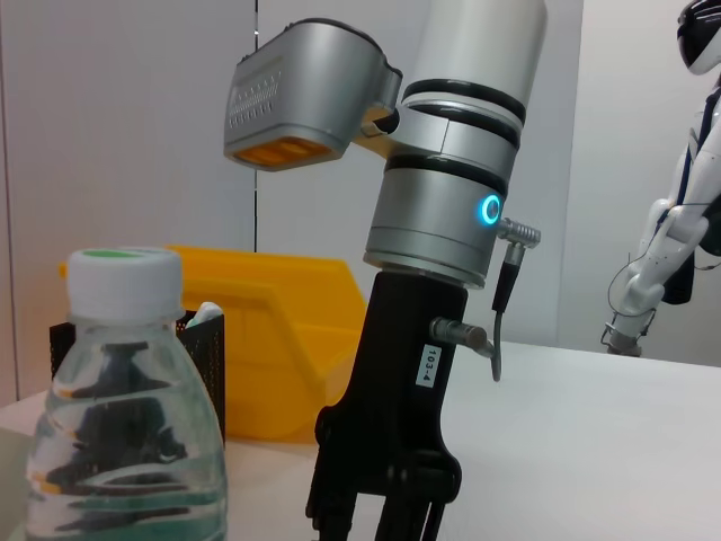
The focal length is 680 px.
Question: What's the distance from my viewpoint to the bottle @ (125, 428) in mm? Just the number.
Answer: 193

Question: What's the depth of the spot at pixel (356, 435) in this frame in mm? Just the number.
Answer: 301

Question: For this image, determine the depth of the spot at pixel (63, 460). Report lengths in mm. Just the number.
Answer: 192

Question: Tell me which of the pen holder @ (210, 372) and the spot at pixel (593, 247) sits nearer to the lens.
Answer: pen holder @ (210, 372)

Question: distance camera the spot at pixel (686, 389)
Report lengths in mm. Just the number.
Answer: 661

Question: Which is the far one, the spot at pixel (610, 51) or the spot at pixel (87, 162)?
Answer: spot at pixel (610, 51)

